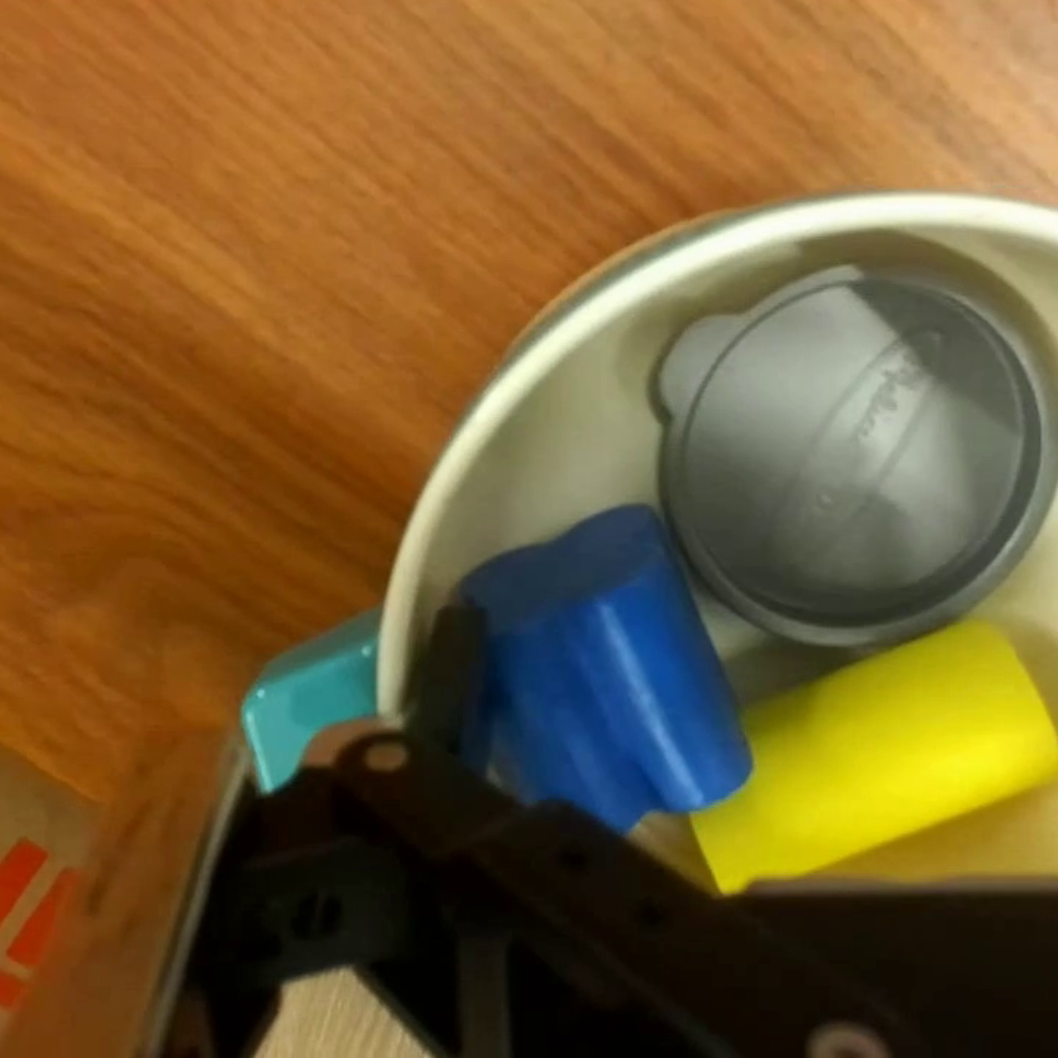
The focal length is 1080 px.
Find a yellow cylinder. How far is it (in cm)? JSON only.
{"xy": [910, 739], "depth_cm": 17.0}
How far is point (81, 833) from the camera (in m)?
0.234
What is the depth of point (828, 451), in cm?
17.4
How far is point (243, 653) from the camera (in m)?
0.201
